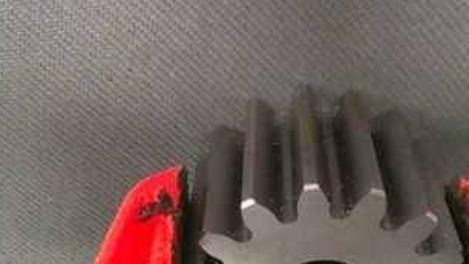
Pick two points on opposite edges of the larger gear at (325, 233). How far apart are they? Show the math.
Real span ≈ 3.6 cm
Edges: (193, 225), (459, 243)
Apparent span = √((459 - 193)² + (243 - 225)²) = 267 px
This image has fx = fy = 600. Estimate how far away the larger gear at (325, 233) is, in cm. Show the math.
Depth = focal length × real span / apparent span = 600 × 3.6 / 267 = 8.1 cm
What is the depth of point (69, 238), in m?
0.119
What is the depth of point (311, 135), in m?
0.089
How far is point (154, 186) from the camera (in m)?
0.088
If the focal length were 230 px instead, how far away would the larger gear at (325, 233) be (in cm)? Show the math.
Depth = focal length × real span / apparent span = 230 × 3.6 / 267 = 3.1 cm
